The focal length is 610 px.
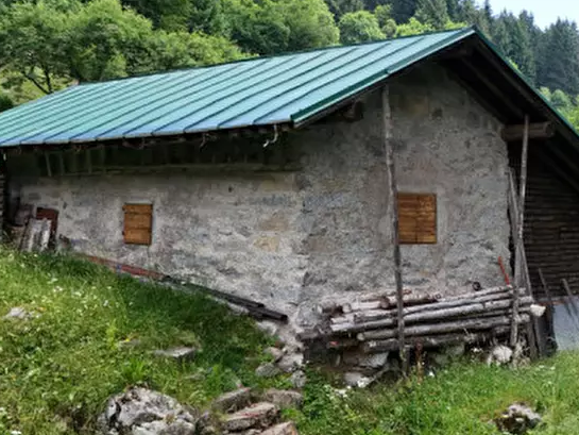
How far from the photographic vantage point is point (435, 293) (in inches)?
363

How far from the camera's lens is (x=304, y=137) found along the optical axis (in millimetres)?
8163

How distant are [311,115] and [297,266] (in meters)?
2.08

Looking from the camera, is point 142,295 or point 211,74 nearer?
point 142,295

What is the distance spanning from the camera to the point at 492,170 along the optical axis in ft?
33.4

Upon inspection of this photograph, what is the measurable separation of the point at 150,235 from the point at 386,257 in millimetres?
3745

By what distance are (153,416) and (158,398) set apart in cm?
25

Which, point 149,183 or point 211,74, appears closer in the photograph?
point 149,183

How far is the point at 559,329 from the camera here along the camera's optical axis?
447 inches

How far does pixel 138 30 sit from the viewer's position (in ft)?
87.6

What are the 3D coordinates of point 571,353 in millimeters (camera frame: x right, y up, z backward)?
(4714, -2281, -9930)

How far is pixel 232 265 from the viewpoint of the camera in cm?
876

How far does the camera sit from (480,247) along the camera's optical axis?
994 cm

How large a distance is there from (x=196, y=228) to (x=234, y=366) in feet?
7.96

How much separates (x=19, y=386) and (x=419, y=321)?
4.94 m

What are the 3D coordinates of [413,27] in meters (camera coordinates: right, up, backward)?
(12.55, 19.22, -60.68)

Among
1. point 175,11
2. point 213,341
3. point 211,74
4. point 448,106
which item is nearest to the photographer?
point 213,341

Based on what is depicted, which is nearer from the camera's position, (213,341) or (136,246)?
(213,341)

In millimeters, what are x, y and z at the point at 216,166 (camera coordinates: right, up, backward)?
(-1039, 738, -8962)

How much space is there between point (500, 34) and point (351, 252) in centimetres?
7074

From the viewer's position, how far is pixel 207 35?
37406 millimetres

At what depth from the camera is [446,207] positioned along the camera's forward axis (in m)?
9.60

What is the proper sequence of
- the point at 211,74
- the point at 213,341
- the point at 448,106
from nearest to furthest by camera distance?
the point at 213,341 < the point at 448,106 < the point at 211,74
